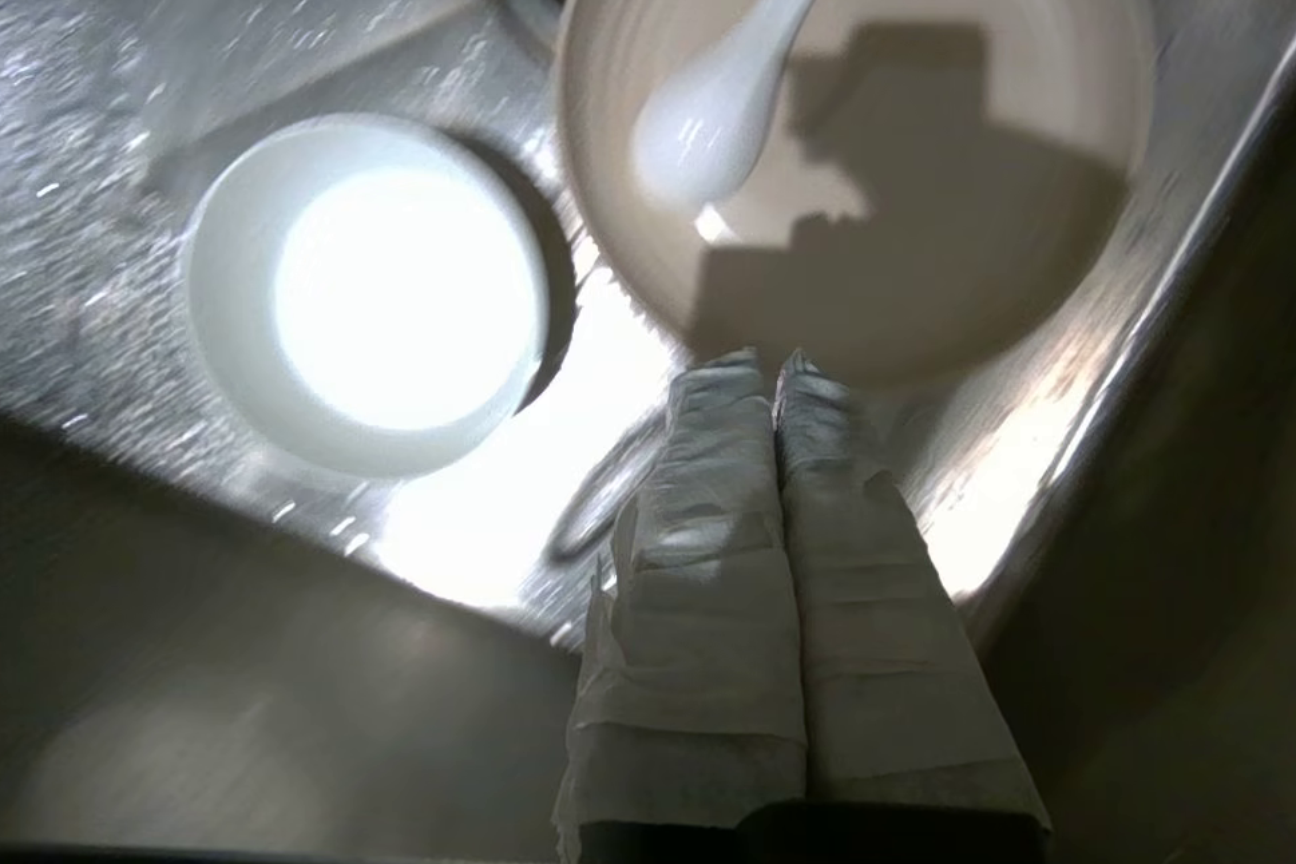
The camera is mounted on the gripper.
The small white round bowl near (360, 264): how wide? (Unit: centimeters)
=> 13.0
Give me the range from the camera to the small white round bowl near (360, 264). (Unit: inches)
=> 12.5
